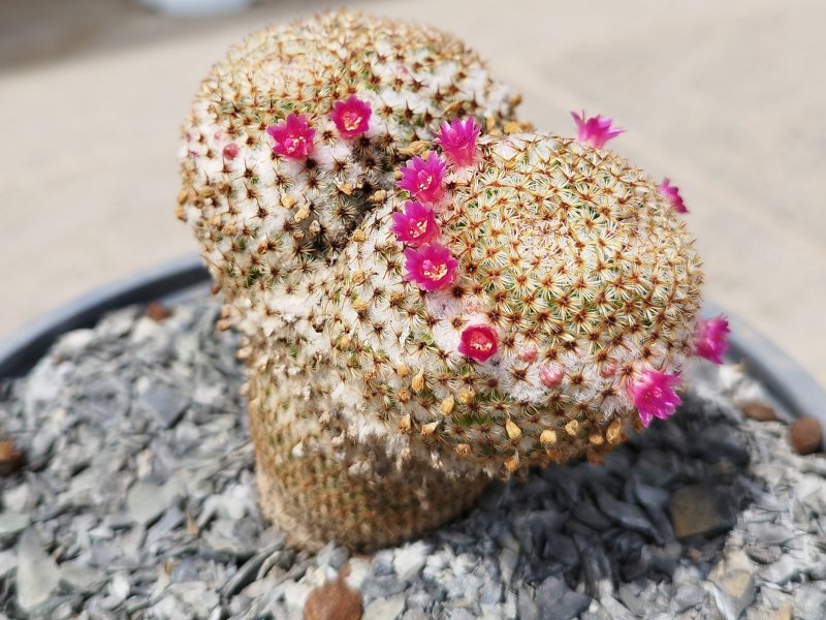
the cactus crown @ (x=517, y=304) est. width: 8.2 cm
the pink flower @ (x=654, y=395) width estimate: 1.2 cm
